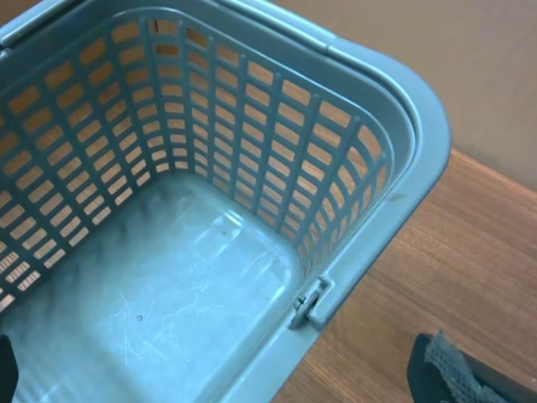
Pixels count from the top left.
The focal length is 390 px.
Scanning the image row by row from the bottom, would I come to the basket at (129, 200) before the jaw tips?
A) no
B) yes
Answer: A
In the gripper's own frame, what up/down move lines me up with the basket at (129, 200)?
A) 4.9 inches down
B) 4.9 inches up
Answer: A
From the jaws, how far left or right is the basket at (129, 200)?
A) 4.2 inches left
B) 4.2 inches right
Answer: A
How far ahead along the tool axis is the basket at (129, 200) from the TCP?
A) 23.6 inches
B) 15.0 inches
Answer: B
